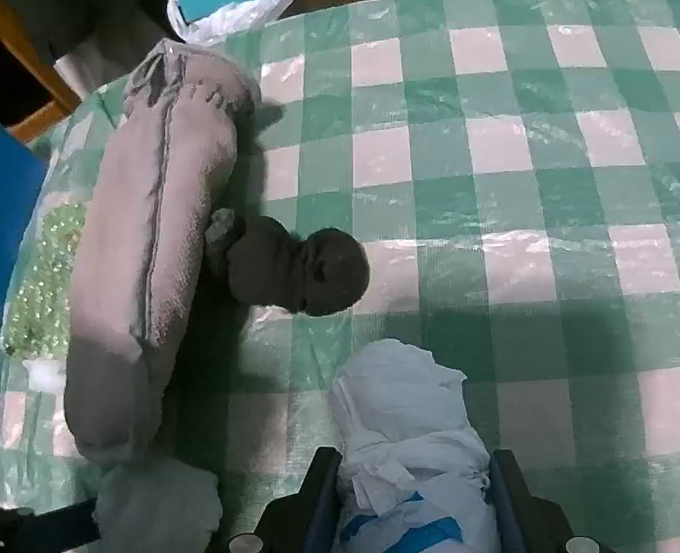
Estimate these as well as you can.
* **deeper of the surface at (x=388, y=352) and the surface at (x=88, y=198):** surface at (x=88, y=198)
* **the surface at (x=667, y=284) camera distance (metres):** 0.159
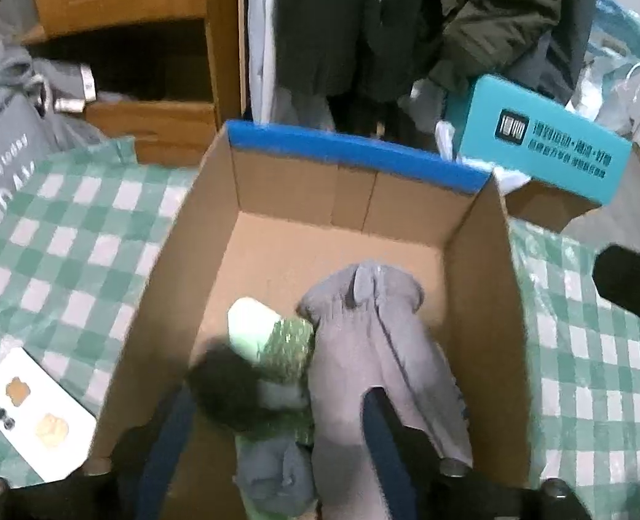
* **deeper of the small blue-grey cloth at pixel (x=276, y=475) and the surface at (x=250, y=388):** surface at (x=250, y=388)
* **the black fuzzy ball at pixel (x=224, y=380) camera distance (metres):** 0.280
